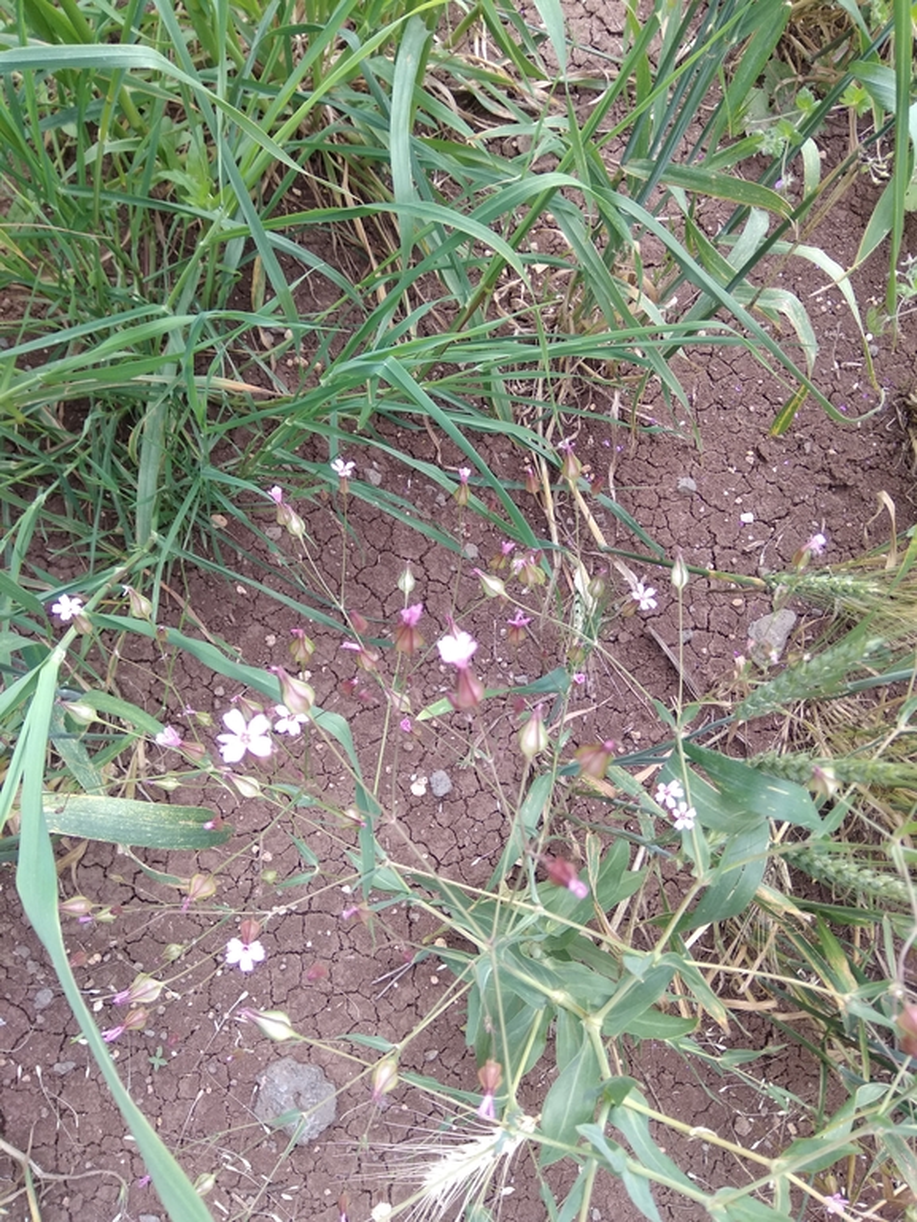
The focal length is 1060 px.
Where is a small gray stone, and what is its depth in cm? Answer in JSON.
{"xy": [296, 1098], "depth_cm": 62.1}
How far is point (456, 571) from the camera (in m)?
0.70
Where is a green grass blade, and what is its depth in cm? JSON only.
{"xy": [53, 939], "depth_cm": 35.8}
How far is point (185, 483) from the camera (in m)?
0.63
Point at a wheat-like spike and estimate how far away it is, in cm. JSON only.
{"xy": [811, 677], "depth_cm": 47.2}
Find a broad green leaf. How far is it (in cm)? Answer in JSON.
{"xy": [131, 822], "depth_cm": 47.9}
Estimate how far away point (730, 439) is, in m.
0.77
